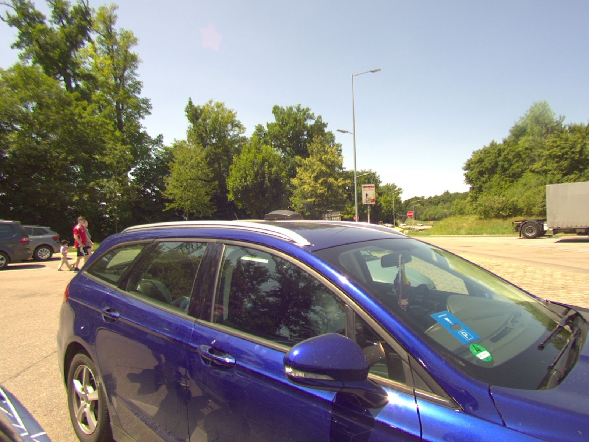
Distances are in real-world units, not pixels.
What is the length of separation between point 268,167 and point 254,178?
181 cm

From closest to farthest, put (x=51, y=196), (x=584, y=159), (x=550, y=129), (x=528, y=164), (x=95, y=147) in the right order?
(x=51, y=196)
(x=95, y=147)
(x=584, y=159)
(x=550, y=129)
(x=528, y=164)

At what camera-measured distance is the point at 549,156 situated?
37269mm

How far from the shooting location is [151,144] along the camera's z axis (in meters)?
43.8

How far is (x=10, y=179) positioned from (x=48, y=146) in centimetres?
342

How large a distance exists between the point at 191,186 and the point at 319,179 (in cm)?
1364

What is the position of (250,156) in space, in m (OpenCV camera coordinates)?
(-4.22, -6.02, 35.43)

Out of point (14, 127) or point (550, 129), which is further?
point (550, 129)

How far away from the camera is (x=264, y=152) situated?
35.5 meters

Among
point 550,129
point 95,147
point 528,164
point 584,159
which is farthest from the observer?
point 528,164

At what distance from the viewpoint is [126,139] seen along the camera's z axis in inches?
1544

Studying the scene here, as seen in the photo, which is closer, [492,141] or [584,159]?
[584,159]

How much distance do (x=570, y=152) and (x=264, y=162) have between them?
30.3 m

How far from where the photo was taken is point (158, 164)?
4101 cm

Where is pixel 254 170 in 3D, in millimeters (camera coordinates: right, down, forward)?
(-3686, -4586, 34385)

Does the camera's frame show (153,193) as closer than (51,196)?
No

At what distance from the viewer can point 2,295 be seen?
8185mm

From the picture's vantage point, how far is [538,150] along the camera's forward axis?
4422 cm

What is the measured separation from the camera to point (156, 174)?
3971cm

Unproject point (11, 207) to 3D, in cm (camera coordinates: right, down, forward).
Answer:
(-1932, -92, 2533)

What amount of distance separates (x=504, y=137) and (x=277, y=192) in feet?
109

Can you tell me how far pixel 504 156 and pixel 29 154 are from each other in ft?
156

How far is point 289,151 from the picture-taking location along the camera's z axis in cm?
7248
